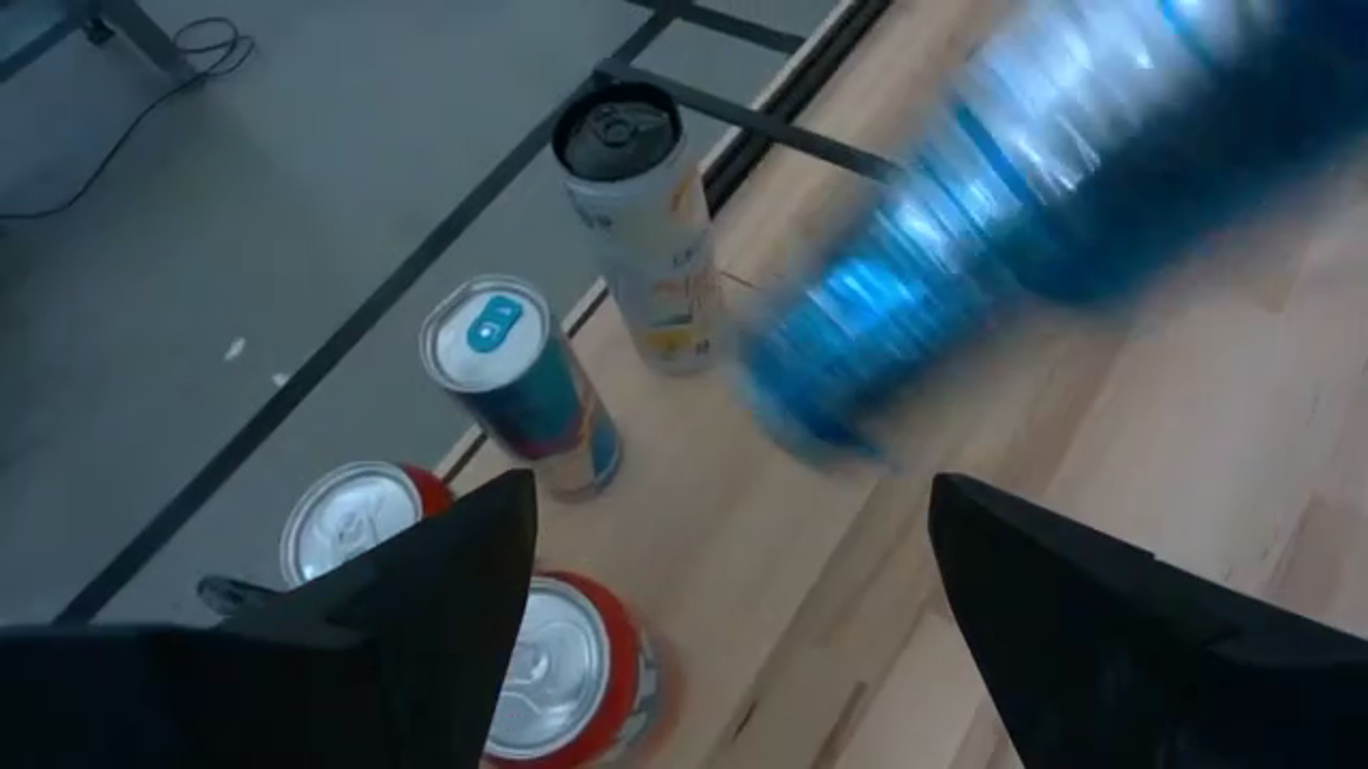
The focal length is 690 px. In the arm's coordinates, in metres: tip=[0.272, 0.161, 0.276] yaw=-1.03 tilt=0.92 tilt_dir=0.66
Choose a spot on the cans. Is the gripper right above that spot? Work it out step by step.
Cans: pixel (524, 396)
Spot straight below the gripper: (798, 724)
Error right in the picture ≈ -0.092 m
Error up in the picture ≈ 0.099 m
Picture right, in the arm's axes = (cos(yaw), sin(yaw)) = (cos(-1.03), sin(-1.03)) = (0.515, -0.857)
Picture up, in the arm's axes = (-sin(yaw), cos(yaw)) = (0.857, 0.515)
Move = error right × picture right + error up × picture up = -0.092 × (0.515, -0.857) + 0.099 × (0.857, 0.515) = (0.037, 0.130) m
Goal = tip + move = (0.272, 0.161) + (0.037, 0.130) = (0.309, 0.291) m
Length of the move = √(0.037² + 0.130²) = 0.135 m
Lined up (within 0.02 m)? 0.135 ≥ 0.02, so no
